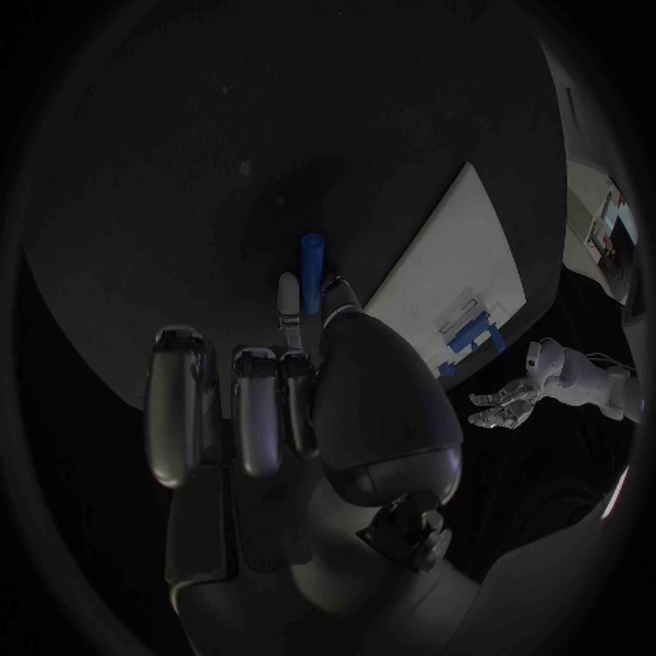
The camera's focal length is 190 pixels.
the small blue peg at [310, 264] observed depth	0.10 meters
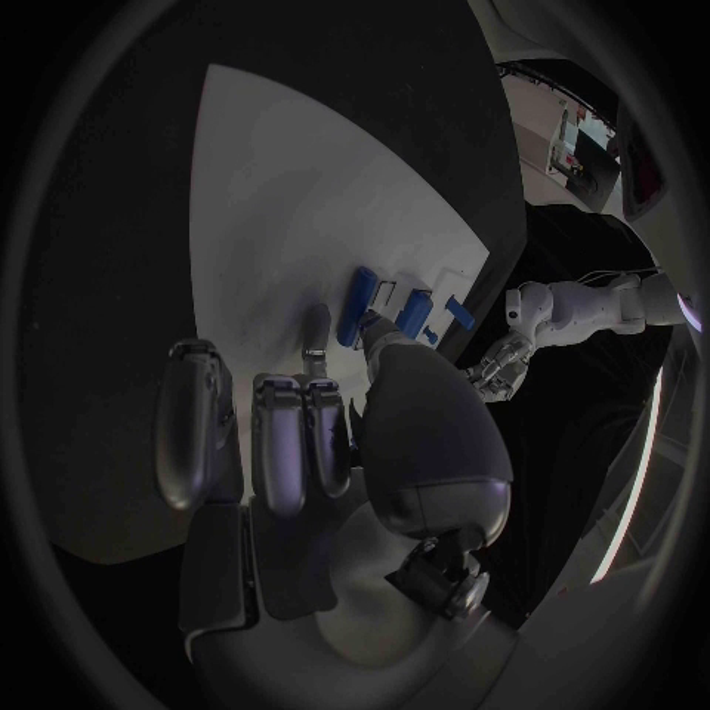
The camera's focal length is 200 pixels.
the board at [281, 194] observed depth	0.08 meters
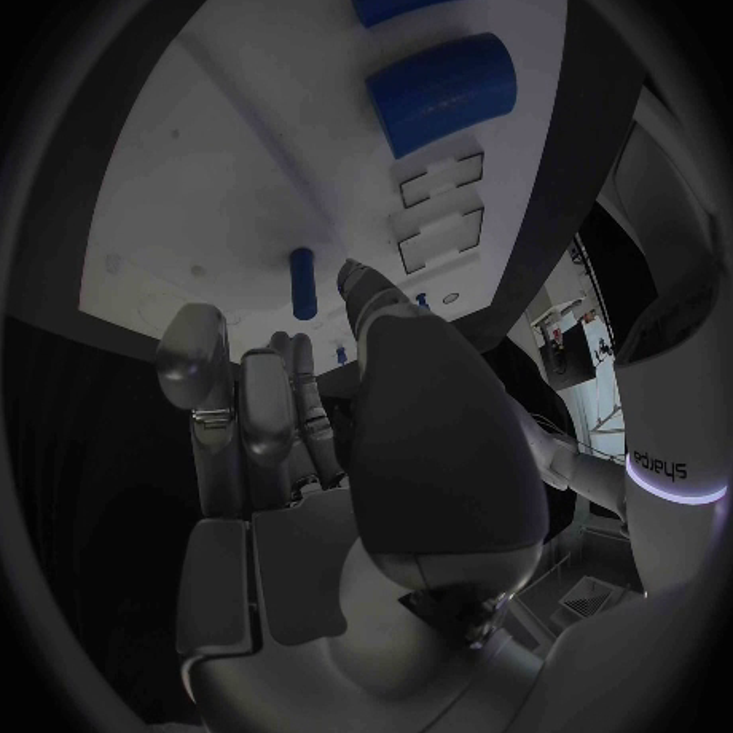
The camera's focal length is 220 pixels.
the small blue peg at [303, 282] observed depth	0.13 meters
